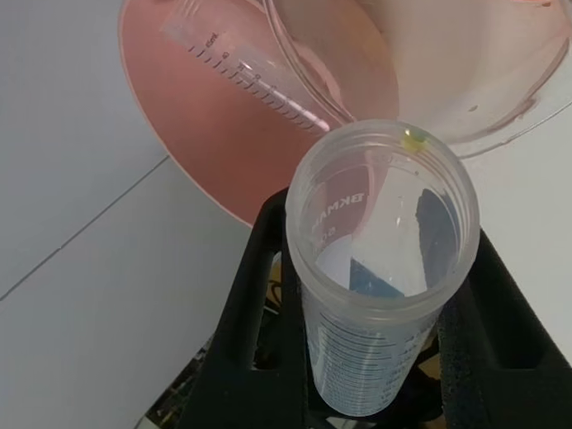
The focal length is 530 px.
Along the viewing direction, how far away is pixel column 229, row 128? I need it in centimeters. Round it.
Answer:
Measured from the camera, pixel column 229, row 128 is 32 cm away.
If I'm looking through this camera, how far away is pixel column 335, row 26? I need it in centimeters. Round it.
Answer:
Relative to the camera, pixel column 335, row 26 sits at a depth of 21 cm.
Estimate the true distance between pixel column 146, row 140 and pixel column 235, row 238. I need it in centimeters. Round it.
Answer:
Pixel column 146, row 140 and pixel column 235, row 238 are 29 cm apart.
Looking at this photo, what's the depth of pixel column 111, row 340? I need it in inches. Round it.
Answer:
From the viewpoint of this photo, pixel column 111, row 340 is 22 in away.
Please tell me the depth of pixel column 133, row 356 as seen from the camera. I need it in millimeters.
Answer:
From the lens, pixel column 133, row 356 is about 639 mm away.
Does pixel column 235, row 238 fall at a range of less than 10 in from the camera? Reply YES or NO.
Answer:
NO.
